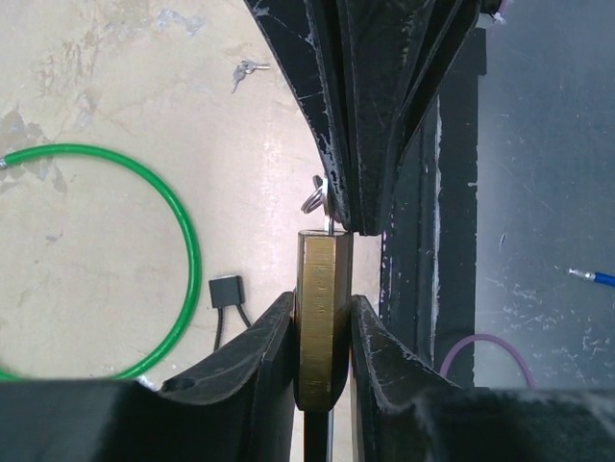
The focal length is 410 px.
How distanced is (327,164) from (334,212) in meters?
0.019

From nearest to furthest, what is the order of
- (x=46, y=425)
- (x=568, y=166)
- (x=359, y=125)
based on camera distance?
(x=46, y=425)
(x=359, y=125)
(x=568, y=166)

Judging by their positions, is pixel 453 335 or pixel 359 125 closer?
pixel 359 125

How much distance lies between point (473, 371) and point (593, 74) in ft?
1.359

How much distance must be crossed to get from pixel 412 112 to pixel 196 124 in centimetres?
42.2

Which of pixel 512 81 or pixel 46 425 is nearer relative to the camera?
pixel 46 425

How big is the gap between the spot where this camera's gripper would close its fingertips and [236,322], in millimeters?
336

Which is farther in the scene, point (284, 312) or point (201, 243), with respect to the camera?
point (201, 243)

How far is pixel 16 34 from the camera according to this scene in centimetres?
52.4

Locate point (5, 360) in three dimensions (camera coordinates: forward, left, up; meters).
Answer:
(0.461, 0.316, -0.136)

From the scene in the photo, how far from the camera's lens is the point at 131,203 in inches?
19.23

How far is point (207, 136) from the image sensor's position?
0.502m

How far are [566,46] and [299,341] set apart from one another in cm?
60.4

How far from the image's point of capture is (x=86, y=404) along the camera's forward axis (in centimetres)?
3.4

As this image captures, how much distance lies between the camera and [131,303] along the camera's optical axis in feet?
1.542

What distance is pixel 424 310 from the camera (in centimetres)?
46.1

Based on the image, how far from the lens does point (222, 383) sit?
0.074 m

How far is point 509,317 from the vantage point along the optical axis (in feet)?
1.497

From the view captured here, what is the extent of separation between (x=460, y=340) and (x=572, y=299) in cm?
14.6

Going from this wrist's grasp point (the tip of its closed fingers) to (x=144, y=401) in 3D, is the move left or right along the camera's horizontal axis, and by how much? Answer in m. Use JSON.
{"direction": "left", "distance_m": 0.020}

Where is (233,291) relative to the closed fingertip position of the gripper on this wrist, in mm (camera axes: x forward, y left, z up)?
(305, 84, -39)

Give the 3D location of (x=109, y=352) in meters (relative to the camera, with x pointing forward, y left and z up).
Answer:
(0.462, 0.212, -0.131)

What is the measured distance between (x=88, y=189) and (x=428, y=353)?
1.401 ft

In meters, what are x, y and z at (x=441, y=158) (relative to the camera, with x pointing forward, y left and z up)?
(0.489, -0.163, 0.088)

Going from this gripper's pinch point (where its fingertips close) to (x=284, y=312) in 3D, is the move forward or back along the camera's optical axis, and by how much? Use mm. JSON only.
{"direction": "back", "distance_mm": 30}

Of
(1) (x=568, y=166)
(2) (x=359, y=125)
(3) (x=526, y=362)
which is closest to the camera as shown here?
(2) (x=359, y=125)

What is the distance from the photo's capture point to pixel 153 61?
1.699 ft
